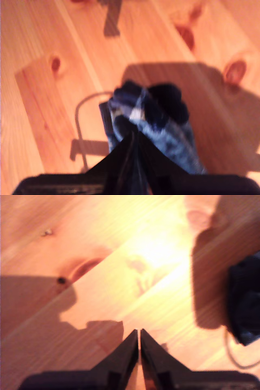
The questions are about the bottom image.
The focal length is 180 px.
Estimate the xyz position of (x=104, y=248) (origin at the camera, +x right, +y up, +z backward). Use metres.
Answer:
(-0.027, 0.043, -0.165)

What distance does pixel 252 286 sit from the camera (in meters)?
0.175

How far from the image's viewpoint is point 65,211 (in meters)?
0.159

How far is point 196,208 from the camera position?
166mm

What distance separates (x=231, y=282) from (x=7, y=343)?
215 millimetres

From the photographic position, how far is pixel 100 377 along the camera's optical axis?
55mm

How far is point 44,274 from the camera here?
0.538ft

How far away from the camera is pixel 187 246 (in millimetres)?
170

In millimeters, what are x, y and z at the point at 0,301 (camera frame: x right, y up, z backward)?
(-118, -5, -163)

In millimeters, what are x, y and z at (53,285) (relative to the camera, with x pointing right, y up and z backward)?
(-73, 9, -166)

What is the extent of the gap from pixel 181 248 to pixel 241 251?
0.058m

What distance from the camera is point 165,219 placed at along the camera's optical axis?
6.52 inches

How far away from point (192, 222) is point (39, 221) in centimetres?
13.4

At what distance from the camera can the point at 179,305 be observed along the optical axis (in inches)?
6.97

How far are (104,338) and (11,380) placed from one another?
0.095 meters

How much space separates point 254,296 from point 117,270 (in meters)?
0.133

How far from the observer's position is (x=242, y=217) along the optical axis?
171mm

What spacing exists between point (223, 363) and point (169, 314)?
0.255ft
